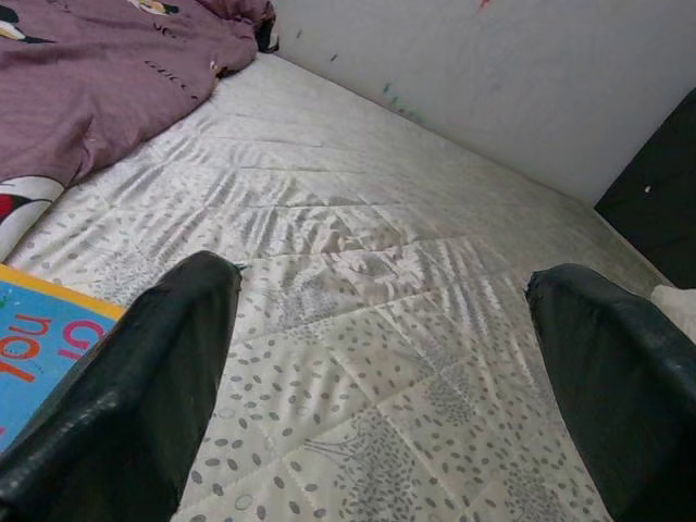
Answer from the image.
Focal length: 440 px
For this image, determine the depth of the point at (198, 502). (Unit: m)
~0.242 m
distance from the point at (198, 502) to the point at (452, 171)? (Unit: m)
~0.983 m
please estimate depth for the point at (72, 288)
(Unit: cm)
~32.0 cm
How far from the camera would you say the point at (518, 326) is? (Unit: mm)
~576 mm
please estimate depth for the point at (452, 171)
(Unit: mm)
~1096 mm
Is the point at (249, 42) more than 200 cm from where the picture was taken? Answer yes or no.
no
